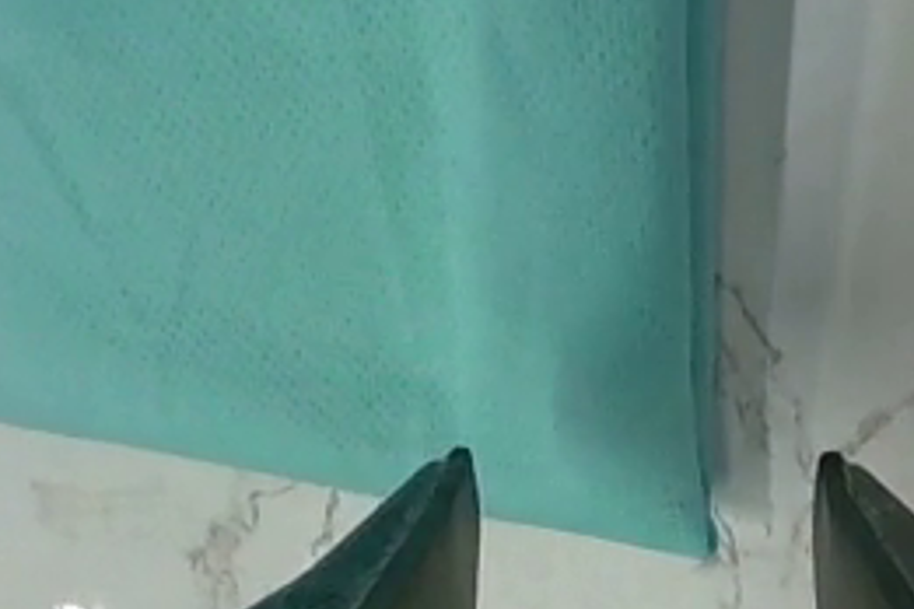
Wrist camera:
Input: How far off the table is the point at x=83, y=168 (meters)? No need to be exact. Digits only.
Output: 0.02
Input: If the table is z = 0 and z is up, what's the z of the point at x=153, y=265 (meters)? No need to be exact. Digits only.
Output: 0.02
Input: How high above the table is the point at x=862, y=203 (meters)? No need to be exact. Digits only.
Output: 0.00
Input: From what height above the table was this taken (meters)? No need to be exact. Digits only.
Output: 0.14
